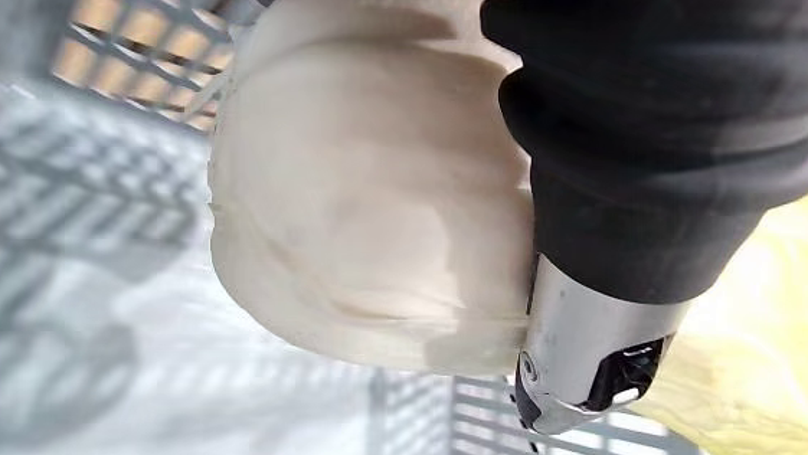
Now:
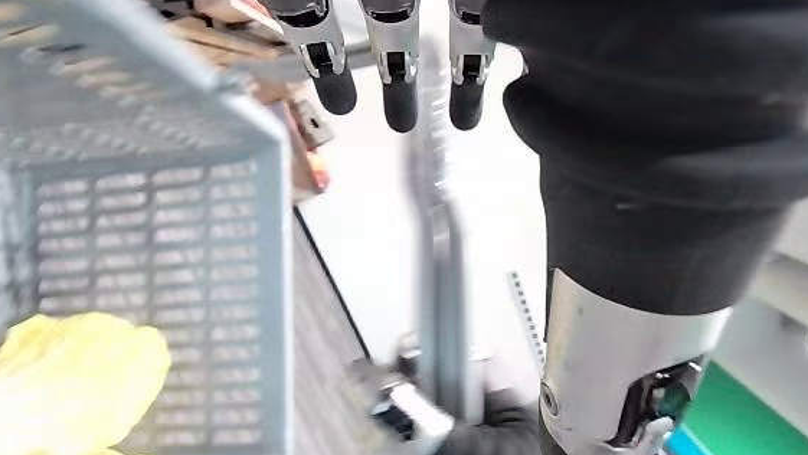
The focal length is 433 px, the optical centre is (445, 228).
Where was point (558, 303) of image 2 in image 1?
on the gripper
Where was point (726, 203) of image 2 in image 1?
on the gripper
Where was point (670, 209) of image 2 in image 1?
on the gripper
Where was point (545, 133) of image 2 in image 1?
on the gripper
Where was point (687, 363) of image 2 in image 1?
on the gripper
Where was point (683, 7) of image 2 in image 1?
on the gripper
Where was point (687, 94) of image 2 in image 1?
on the gripper
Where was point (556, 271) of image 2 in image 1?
on the gripper
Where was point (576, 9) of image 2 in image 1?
on the gripper
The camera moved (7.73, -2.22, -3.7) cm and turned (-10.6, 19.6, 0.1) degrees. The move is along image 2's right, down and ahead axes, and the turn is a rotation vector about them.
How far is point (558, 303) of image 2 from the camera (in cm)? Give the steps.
In image 1: it moves with the camera, so can't triangulate
Depth ≈ 8.7 cm
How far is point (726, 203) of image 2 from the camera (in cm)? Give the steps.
In image 1: it moves with the camera, so can't triangulate
Depth ≈ 5.7 cm
